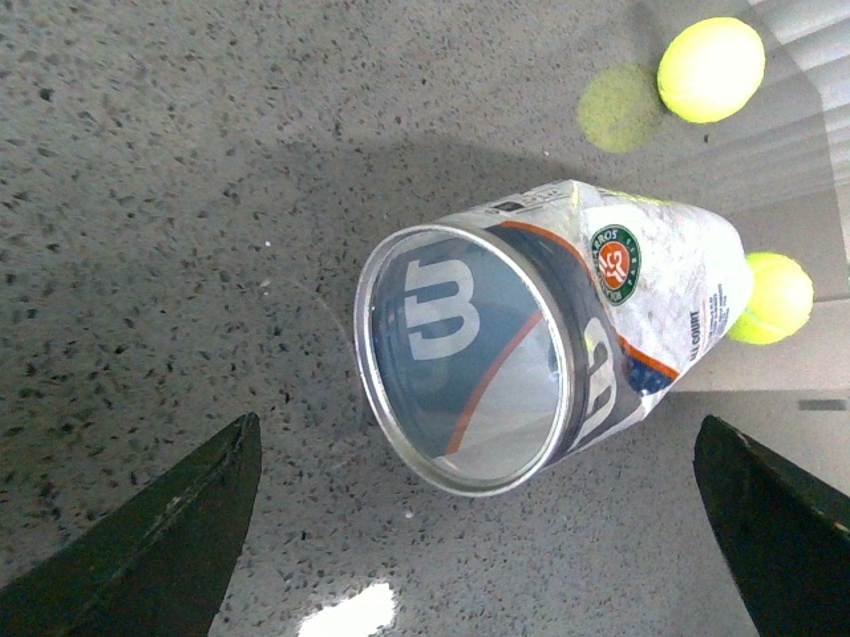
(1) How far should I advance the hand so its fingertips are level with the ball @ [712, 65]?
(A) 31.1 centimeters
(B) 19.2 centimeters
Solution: A
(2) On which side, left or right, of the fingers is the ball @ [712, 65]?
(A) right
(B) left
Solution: A
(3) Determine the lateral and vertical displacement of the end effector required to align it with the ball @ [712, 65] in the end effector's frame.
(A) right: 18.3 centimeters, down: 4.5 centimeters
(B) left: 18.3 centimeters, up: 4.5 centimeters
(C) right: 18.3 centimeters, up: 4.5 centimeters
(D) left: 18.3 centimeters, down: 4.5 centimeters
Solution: C
